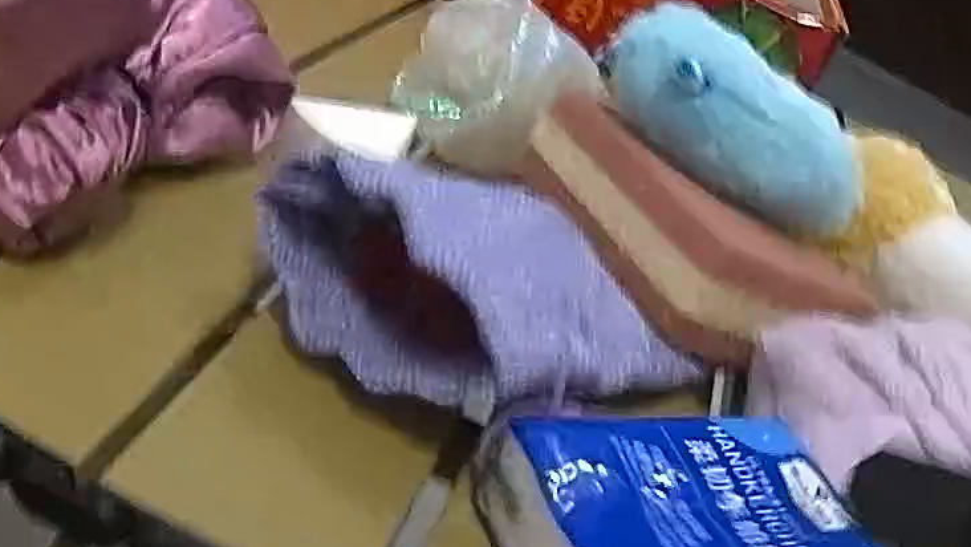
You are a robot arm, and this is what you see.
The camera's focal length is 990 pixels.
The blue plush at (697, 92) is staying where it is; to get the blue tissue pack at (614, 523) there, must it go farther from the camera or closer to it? Farther
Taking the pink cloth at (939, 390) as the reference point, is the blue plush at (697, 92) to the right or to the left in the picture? Left
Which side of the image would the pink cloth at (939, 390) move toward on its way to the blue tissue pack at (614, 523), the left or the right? Left
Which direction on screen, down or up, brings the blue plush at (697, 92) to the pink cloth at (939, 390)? Down
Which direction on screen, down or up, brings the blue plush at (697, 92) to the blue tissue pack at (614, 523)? Down
